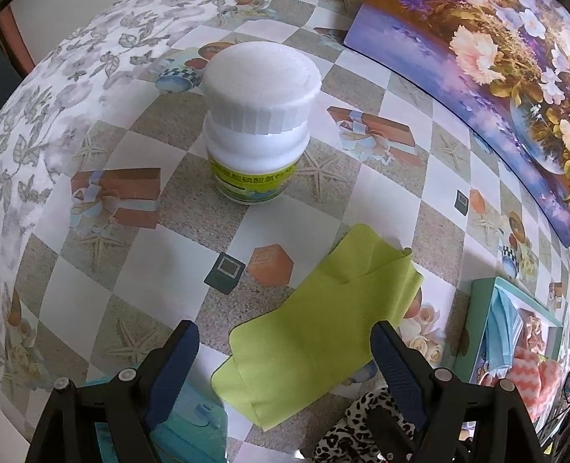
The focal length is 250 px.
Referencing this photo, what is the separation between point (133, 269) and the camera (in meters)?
0.15

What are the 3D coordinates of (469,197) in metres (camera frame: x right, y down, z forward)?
(0.207, -0.044, 0.225)

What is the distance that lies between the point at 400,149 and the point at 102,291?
288 mm

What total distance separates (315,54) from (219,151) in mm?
221

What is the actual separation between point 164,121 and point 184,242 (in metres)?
0.11

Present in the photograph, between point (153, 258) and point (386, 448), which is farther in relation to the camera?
point (153, 258)

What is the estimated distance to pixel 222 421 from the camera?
0.12m

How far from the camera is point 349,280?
0.18 m

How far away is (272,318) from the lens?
6.39 inches

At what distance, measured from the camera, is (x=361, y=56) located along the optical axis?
0.845 feet

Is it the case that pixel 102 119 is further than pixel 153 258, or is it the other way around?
pixel 102 119

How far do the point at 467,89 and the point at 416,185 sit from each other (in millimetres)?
189

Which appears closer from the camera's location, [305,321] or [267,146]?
[267,146]

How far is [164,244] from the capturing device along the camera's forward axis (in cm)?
16.3

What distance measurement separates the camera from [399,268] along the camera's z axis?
187 millimetres

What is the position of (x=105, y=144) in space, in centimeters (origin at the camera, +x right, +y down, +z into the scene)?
(-16.0, -8.3, 17.4)

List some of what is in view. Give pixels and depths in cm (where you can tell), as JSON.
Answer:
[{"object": "white pill bottle", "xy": [257, 126], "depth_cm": 9.6}, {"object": "flower painting", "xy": [508, 78]}, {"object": "green cloth", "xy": [317, 336], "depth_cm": 16.4}]

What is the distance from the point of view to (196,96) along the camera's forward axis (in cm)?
20.0
